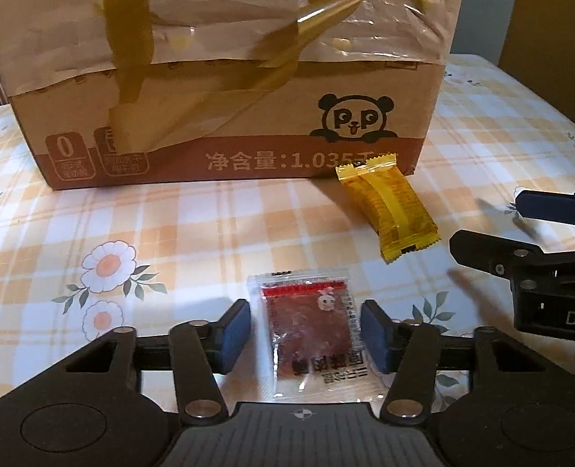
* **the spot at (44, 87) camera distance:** 16.5 centimetres
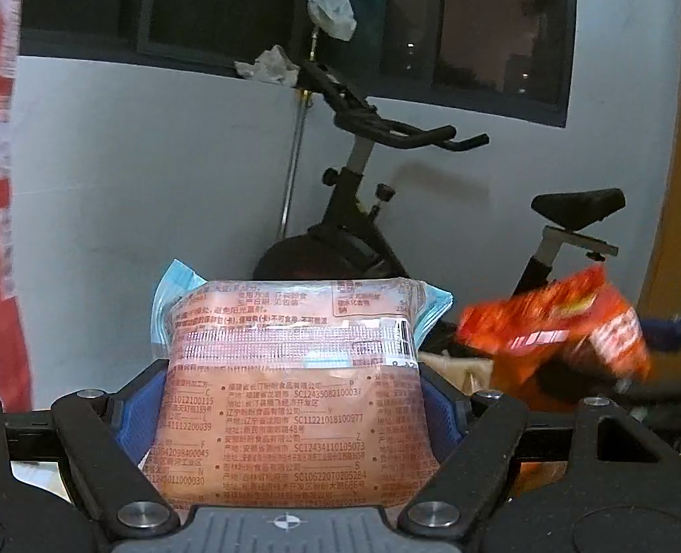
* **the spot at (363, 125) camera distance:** 115.6 centimetres
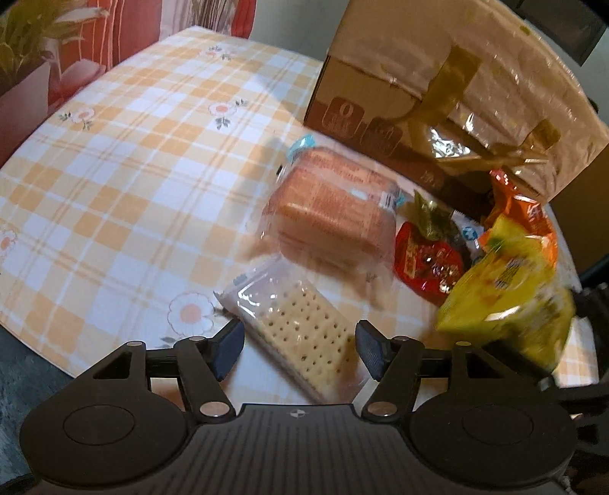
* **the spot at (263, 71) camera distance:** 34.4 centimetres
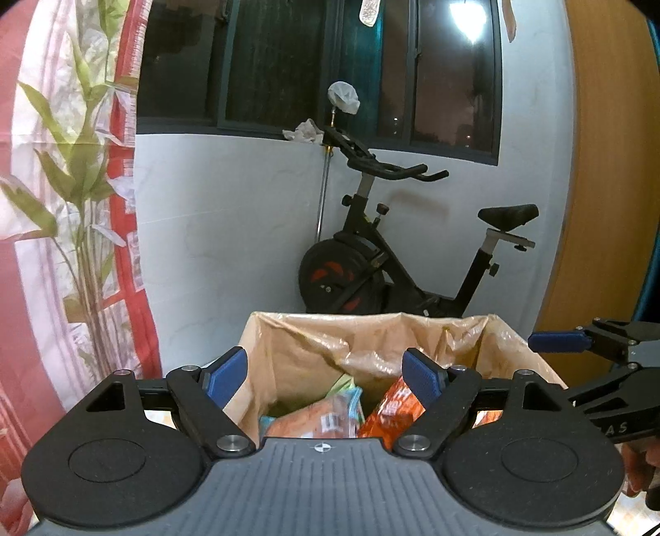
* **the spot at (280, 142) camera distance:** 134.9 centimetres
